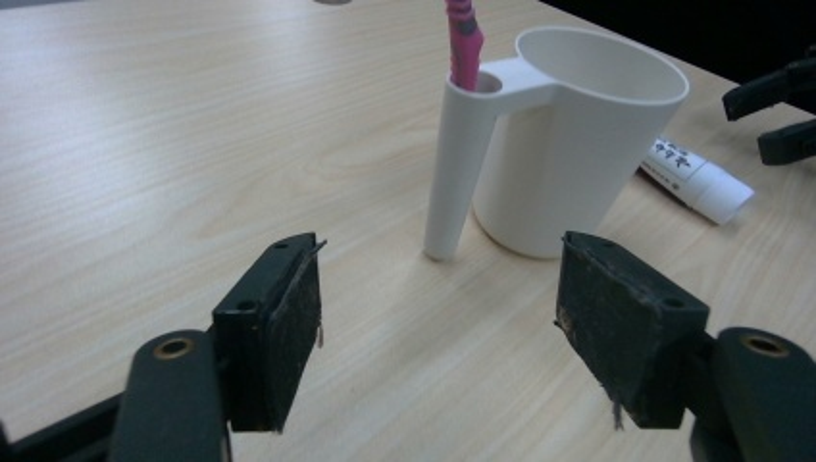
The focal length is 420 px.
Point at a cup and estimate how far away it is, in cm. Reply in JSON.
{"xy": [578, 145], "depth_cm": 17.5}
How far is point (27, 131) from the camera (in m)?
0.253
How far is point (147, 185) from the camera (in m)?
0.234
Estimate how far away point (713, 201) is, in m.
0.262
